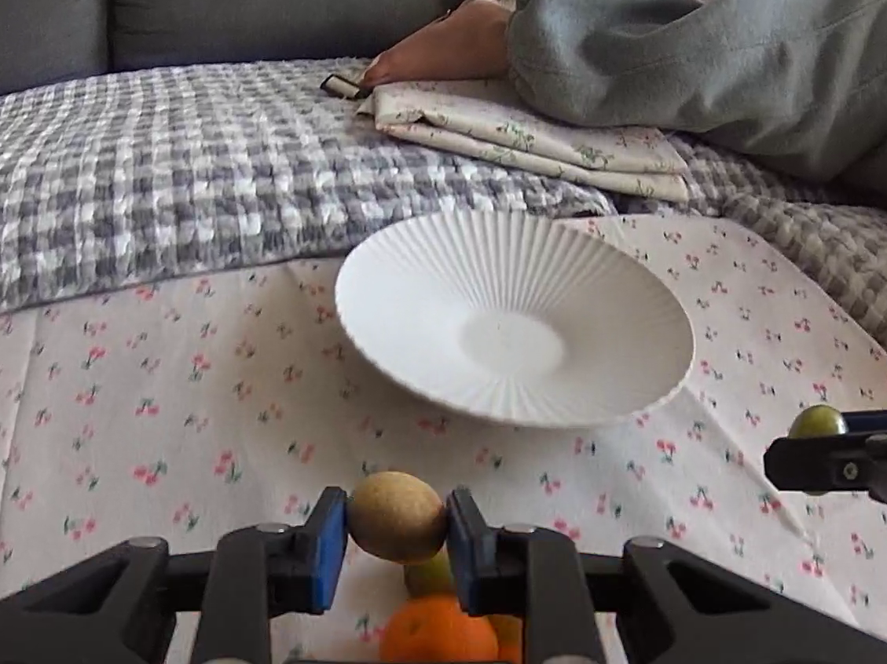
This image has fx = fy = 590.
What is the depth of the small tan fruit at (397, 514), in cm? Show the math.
Real span ≈ 2.2 cm
Opposite edges: (387, 559), (408, 474)
Span in pixels = sqrt((408 - 387)^2 + (559 - 474)^2) = 88 px
Depth = focal length * real span / span in pixels = 590 * 2.2 / 88 = 14.8 cm
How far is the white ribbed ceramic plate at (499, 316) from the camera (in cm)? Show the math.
Real span ≈ 21.5 cm
Opposite edges: (339, 274), (691, 362)
Span in pixels = sqrt((691 - 339)^2 + (362 - 274)^2) = 363 px
Depth = focal length * real span / span in pixels = 590 * 21.5 / 363 = 34.9 cm
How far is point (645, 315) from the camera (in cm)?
35.5
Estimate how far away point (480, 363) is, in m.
0.353
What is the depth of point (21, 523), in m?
0.248
